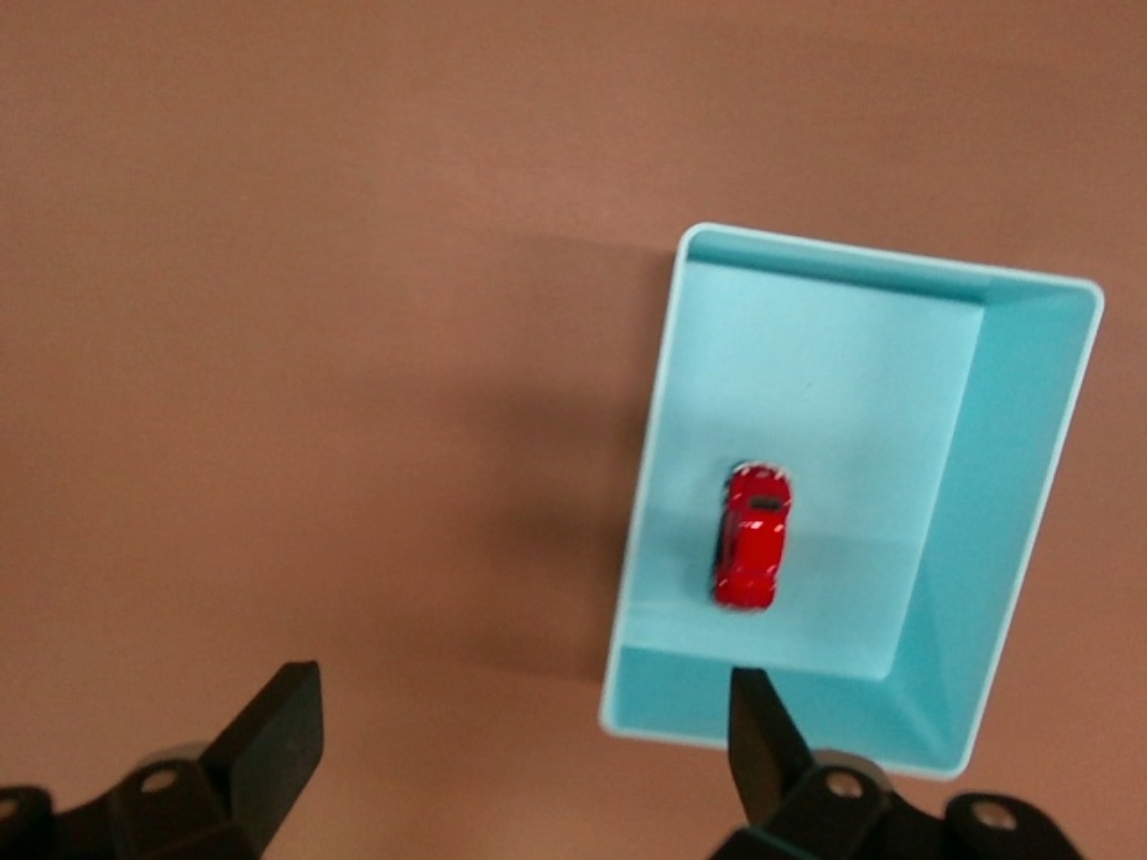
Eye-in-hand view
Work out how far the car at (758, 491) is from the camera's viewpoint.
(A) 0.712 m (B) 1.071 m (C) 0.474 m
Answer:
(C)
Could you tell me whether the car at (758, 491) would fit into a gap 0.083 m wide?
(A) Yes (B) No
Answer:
(A)
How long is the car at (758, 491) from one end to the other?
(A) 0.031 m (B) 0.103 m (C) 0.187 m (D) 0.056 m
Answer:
(B)
